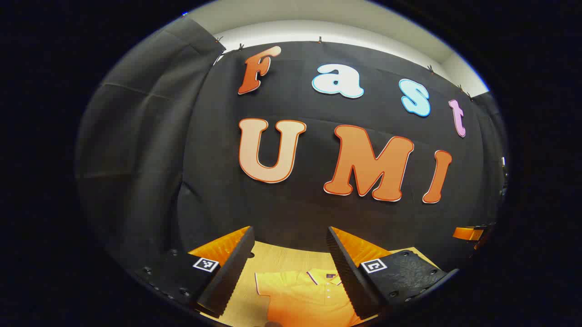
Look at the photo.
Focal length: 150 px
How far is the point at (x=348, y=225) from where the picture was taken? Roughly 589 mm.
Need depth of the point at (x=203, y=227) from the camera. Roughly 647 mm from the viewpoint.
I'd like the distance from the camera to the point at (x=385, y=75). It's 446 mm away.
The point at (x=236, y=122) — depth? 717 mm, roughly.
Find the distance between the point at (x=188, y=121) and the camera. Approximately 612 mm.
